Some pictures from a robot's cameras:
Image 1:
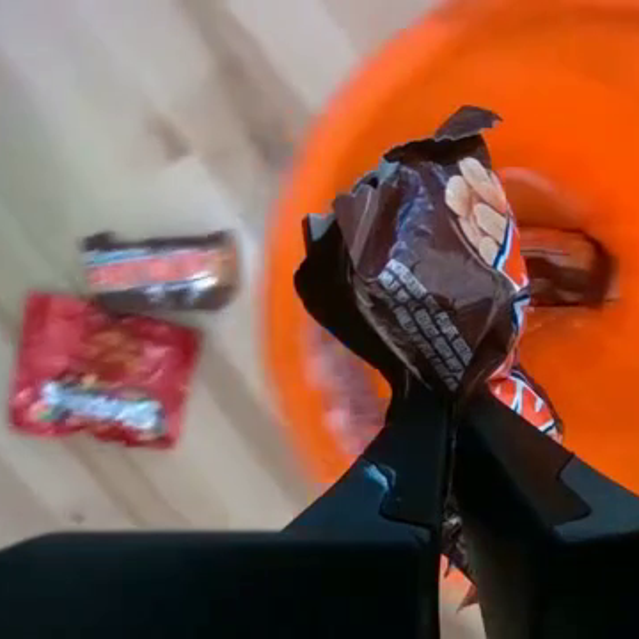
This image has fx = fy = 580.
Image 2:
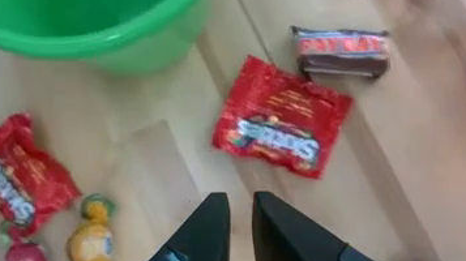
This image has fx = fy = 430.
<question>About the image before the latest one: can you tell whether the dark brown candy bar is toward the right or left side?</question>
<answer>Left</answer>
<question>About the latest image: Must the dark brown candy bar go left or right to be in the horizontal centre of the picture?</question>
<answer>Left</answer>
